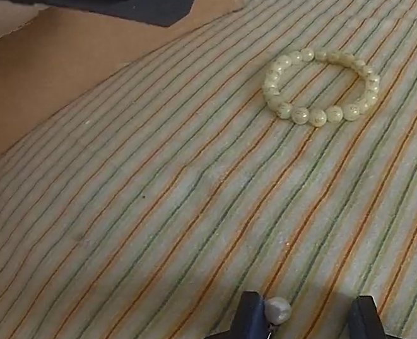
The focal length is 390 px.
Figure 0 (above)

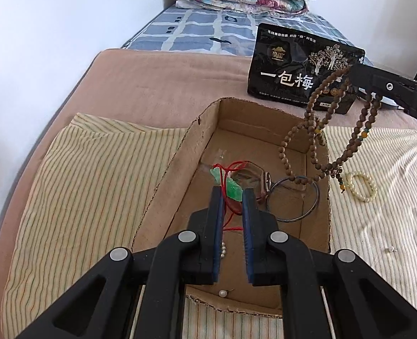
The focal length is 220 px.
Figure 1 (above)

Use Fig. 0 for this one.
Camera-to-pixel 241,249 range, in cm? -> 13.5
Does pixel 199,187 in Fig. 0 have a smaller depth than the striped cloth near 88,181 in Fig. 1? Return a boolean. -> True
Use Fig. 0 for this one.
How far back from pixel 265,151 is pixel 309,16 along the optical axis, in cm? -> 6.9
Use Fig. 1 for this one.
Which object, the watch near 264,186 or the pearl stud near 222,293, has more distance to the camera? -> watch
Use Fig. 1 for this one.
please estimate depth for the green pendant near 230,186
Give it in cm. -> 27.4
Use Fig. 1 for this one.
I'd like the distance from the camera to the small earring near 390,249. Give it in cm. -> 22.9
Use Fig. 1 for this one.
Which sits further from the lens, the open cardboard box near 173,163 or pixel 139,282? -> open cardboard box near 173,163
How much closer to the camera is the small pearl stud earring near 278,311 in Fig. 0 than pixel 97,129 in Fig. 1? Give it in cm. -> 22.2
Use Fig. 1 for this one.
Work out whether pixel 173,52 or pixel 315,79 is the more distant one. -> pixel 173,52
